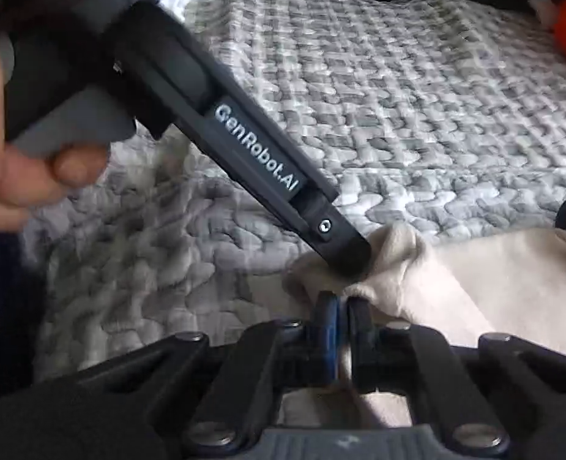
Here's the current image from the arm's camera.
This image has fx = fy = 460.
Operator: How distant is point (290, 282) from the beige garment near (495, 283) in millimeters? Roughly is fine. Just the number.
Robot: 104
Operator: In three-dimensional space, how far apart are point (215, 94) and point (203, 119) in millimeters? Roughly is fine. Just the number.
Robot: 8
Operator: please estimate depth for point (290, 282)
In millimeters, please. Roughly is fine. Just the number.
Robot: 216
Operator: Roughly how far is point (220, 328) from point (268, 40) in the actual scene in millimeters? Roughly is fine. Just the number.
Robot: 351
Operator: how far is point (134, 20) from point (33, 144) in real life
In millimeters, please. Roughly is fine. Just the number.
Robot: 61
